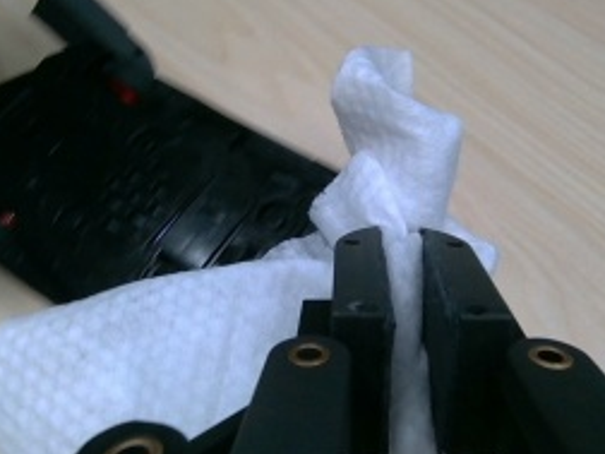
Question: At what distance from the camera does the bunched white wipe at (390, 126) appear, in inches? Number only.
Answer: 4.0

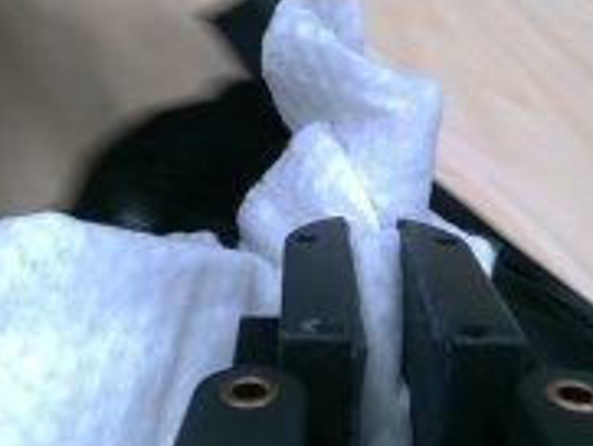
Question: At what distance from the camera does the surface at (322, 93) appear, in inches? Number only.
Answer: 4.1

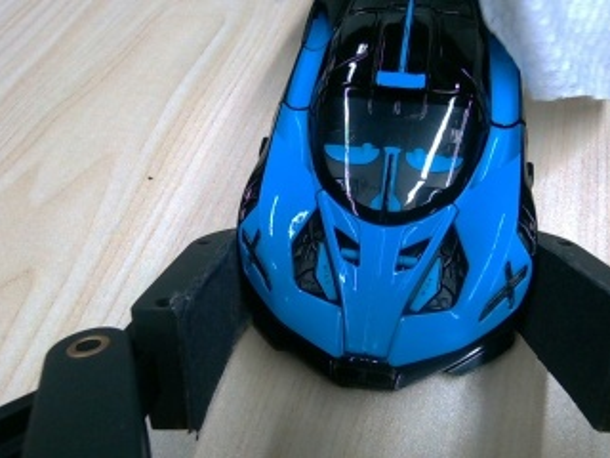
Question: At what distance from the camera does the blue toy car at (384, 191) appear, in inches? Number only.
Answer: 3.4

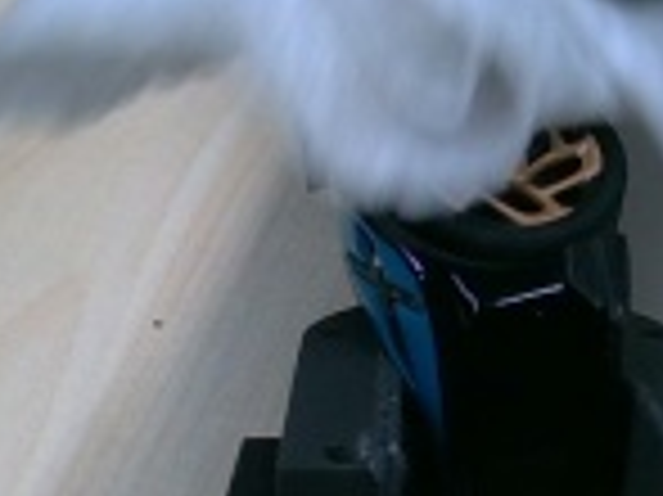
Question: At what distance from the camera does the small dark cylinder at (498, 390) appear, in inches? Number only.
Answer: 3.0

